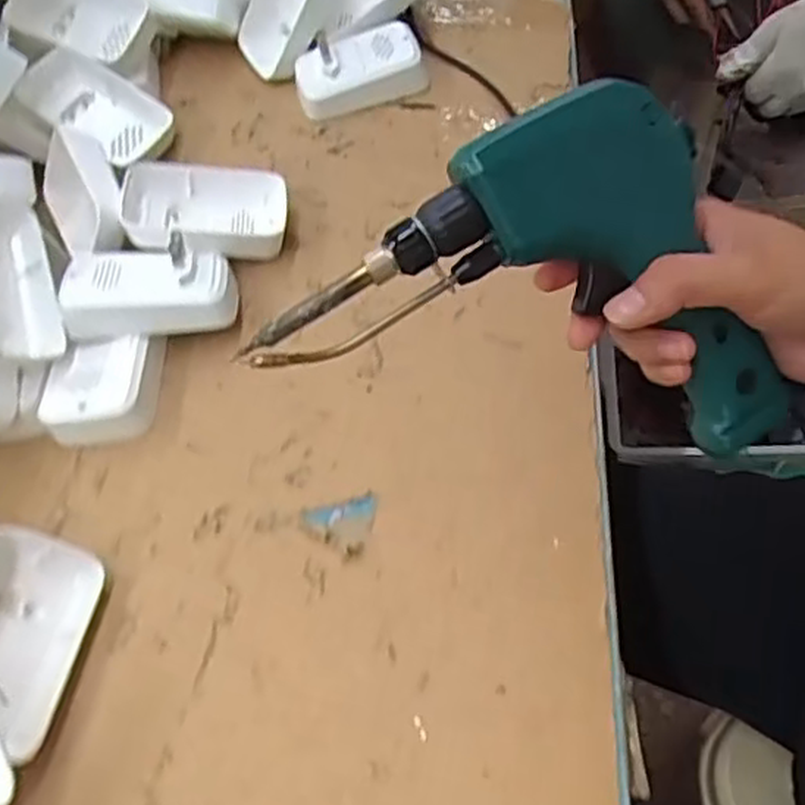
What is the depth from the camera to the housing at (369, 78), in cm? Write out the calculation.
Edge pixels: (296, 91), (422, 52)
Real size across the line of sight ≈ 9.6 cm
Size in pixels = √((422 - 296)² + (91 - 52)²) = 132 px
Focal length ≈ 810 px
Depth = focal length · real size / size in pixels = 810 · 9.6 / 132 = 58.9 cm
